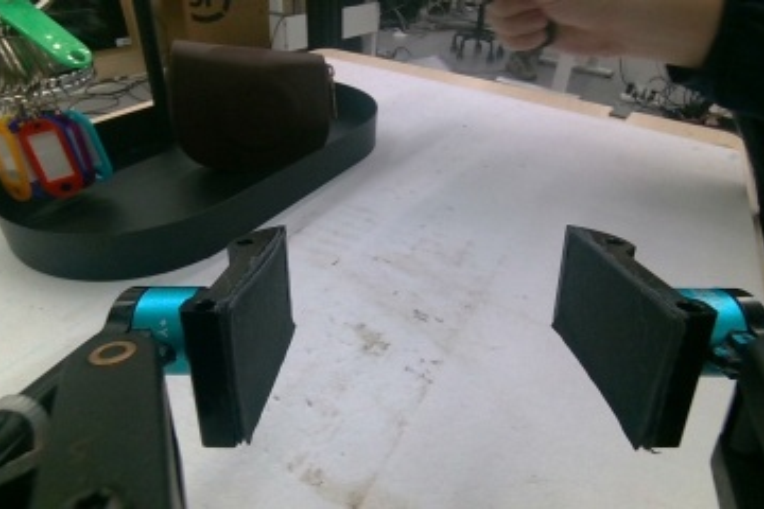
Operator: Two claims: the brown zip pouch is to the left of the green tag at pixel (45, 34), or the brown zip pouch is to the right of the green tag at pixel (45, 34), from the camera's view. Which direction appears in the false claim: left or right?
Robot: Left.
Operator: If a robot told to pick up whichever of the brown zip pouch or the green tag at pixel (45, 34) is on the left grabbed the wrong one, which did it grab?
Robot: The brown zip pouch.
